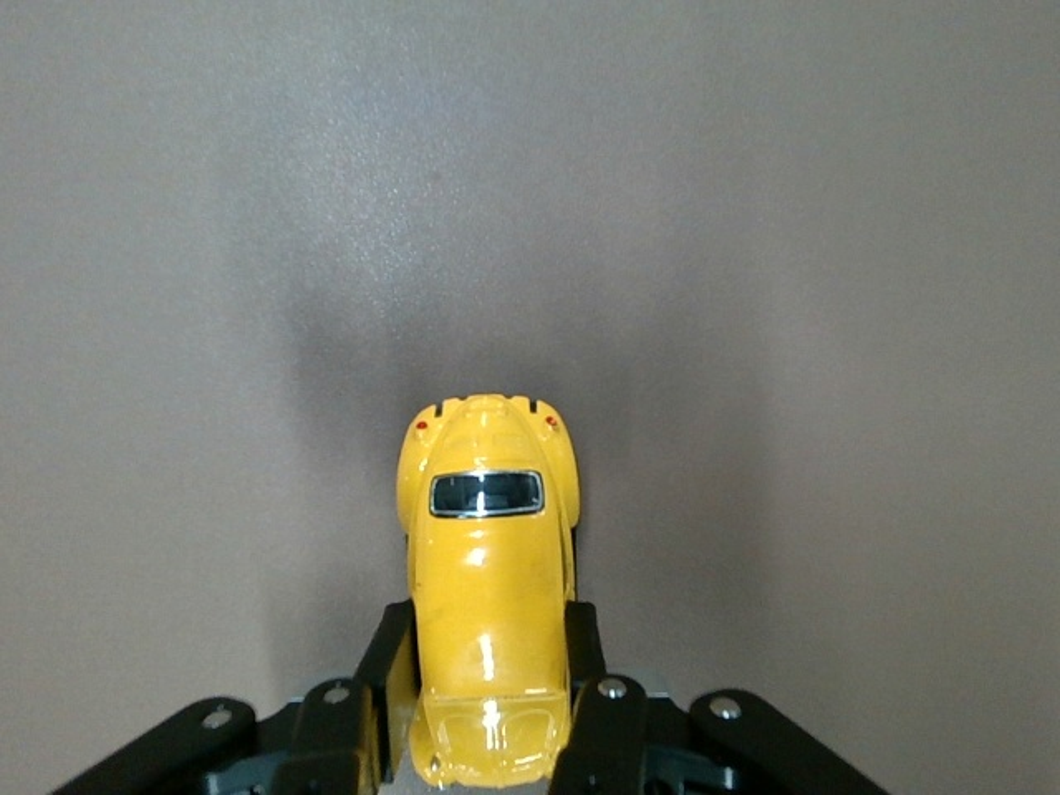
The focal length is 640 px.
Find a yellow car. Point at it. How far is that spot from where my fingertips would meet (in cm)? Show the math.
Where the fingertips would meet: at (491, 633), depth ≈ 16.4 cm
Yellow car: at (487, 471), depth ≈ 15.1 cm
Ahead = object depth - fingertip depth = 15.1 - 16.4 = -1.3 cm
Right of the fingertips ≈ 0.0 cm
Down from the fingertips ≈ -4.3 cm
Straight-line distance = √(ahead² + right² + down²) = √((-1.3)² + 0.0² + (-4.3)²) = 4.5 cm
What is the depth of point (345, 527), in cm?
17.7
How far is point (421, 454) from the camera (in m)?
0.159
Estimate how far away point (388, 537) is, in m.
0.179
